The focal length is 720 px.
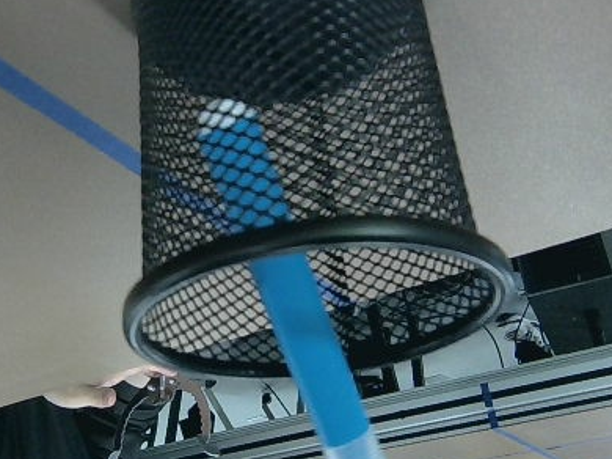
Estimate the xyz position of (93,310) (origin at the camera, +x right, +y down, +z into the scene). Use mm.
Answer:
(-119, 45, 396)

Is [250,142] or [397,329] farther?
[397,329]

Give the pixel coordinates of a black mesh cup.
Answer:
(209, 327)

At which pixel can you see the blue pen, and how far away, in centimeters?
(280, 280), 18.0 centimeters

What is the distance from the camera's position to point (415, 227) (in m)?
0.137

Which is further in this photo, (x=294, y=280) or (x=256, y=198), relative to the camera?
(x=294, y=280)

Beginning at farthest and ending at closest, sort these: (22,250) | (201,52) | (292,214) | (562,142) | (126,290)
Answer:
(126,290) > (22,250) > (562,142) > (201,52) > (292,214)

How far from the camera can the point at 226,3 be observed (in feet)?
0.566

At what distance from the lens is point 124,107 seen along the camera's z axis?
24.6 cm

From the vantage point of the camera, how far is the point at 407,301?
204 mm

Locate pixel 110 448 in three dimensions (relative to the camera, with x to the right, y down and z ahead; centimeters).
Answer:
(-30.5, 34.3, 109.5)

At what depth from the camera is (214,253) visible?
0.133m

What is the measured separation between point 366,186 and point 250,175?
0.078ft

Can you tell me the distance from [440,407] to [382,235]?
97.0 centimetres

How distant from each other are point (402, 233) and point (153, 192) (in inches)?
2.45

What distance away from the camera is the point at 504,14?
0.763ft

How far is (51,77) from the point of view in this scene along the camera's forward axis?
22.8 centimetres

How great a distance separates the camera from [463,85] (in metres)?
0.261

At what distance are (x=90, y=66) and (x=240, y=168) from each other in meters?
0.101
